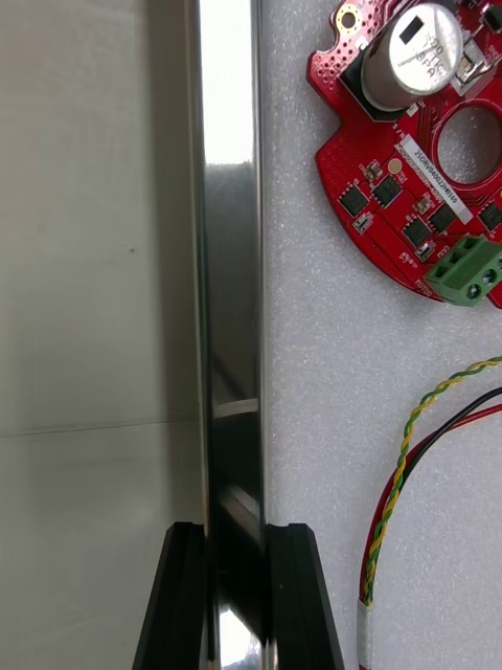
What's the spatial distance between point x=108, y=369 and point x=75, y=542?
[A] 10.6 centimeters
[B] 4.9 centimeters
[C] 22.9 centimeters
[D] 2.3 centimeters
[B] 4.9 centimeters
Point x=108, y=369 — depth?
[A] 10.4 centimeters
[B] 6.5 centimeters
[A] 10.4 centimeters
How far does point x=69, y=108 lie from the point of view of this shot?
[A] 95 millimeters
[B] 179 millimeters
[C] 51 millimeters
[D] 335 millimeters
[A] 95 millimeters
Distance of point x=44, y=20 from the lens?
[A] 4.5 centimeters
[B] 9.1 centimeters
[B] 9.1 centimeters
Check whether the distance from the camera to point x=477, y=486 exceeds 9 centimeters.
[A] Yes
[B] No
[A] Yes
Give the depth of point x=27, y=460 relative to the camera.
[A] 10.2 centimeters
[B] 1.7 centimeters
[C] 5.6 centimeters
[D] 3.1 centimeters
[A] 10.2 centimeters
